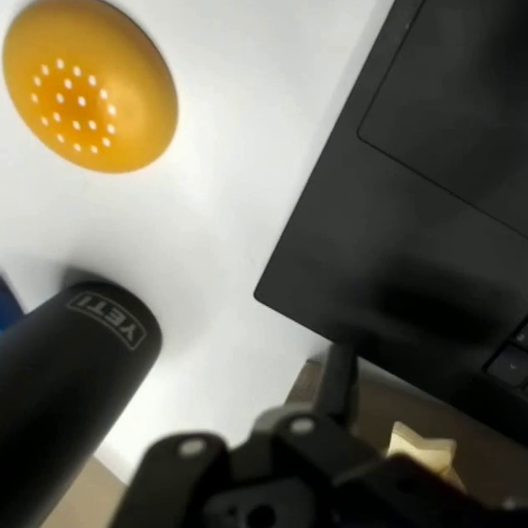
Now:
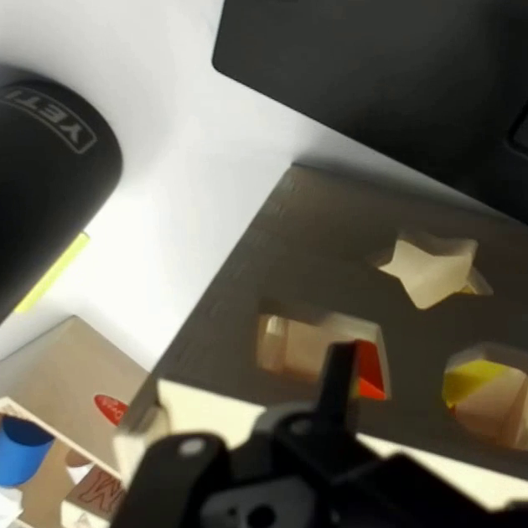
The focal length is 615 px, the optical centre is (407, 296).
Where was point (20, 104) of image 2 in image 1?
[89, 310]
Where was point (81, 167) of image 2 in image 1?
[127, 356]
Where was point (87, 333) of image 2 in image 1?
[99, 472]
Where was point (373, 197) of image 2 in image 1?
[371, 398]
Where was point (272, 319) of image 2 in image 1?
hidden
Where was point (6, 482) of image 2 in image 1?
out of view
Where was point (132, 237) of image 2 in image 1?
[157, 400]
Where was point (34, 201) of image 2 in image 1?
[96, 398]
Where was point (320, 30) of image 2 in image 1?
[342, 283]
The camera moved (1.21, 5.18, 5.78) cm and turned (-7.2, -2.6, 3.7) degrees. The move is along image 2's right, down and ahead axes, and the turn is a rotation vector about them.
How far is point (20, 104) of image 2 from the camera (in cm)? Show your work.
Match in image 1: (89, 310)
Lens distortion: small
With the camera's turn undone = (89, 310) rotated by (7.2, 2.6, -3.7) degrees = (122, 252)
Disparity in y = 252 − 104 = 148 px
Pixels from centre = 252 − 296 = -44 px
Depth = (focal length × move down − pixels from centre × move ahead) ÷ disparity = (615 × 5.18 − (-44) × 5.78) ÷ 148 = (3185.7 − (-254.32)) ÷ 148 = 3440.02 ÷ 148 = 23.2 cm
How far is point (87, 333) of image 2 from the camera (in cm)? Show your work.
Match in image 1: (99, 472)
Lens distortion: small
With the camera's turn undone = (99, 472) rotated by (7.2, 2.6, -3.7) degrees = (150, 406)
Disparity in y = 406 − 333 = 73 px
Pixels from centre = 406 − 296 = 110 px
Depth = (focal length × move down − pixels from centre × move ahead) ÷ disparity = (615 × 5.18 − 110 × 5.78) ÷ 73 = (3185.7 − 635.8) ÷ 73 = 2549.9 ÷ 73 = 34.9 cm
